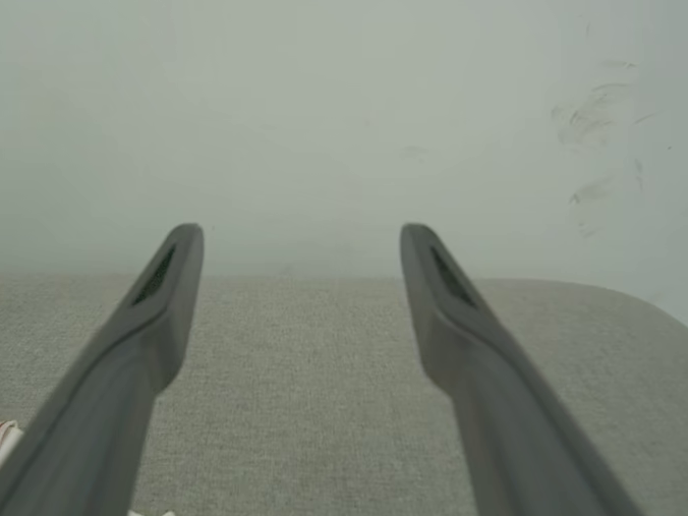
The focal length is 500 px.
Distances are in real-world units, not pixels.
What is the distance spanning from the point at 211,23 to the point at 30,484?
508mm

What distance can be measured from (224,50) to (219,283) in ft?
0.825

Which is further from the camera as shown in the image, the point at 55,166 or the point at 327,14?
the point at 55,166

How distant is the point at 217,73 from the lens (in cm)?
50.0

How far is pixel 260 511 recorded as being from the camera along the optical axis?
0.751 ft

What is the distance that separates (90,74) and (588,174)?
56.9 centimetres

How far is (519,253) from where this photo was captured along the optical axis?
62.6 centimetres

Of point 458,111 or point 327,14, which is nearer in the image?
point 327,14

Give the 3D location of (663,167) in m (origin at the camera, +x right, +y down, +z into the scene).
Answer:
(0.363, -0.105, 0.586)

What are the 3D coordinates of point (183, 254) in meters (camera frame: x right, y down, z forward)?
(-0.032, -0.001, 0.096)

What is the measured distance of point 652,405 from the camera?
32.2cm

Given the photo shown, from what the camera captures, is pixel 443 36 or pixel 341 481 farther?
pixel 443 36

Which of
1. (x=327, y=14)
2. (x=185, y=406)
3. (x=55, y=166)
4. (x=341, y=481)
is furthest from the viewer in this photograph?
(x=55, y=166)

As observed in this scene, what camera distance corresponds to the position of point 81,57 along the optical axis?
48.0cm

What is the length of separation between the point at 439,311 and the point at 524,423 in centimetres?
2.2

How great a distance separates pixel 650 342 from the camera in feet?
1.271

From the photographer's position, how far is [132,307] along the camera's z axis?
0.271 ft

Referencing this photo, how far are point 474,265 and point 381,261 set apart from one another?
0.377ft

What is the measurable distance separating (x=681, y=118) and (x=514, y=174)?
188 millimetres

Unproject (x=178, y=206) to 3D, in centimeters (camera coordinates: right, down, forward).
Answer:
(-19.7, -6.2, 56.5)

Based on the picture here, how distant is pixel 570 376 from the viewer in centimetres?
33.8

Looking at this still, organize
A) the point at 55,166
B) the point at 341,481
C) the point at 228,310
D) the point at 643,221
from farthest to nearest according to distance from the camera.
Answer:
the point at 643,221, the point at 55,166, the point at 228,310, the point at 341,481

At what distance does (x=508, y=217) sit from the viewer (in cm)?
60.3
